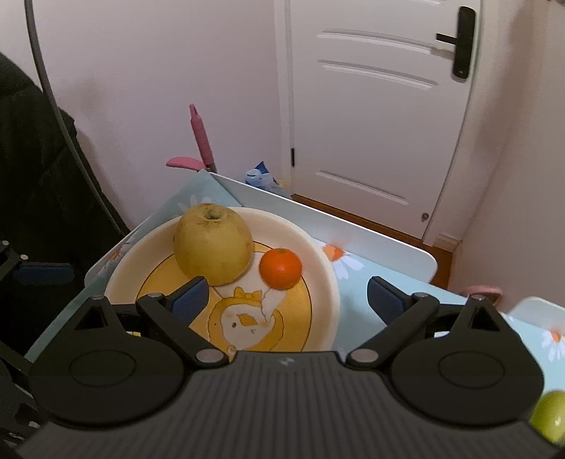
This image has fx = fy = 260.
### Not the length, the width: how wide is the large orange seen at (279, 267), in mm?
About 36 mm, judging by the image.

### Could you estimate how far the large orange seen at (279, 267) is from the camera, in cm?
Maybe 21.3 cm.

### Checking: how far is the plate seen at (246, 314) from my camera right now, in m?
Roughly 0.212 m.

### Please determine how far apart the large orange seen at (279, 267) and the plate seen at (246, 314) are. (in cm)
Close to 5.0 cm.

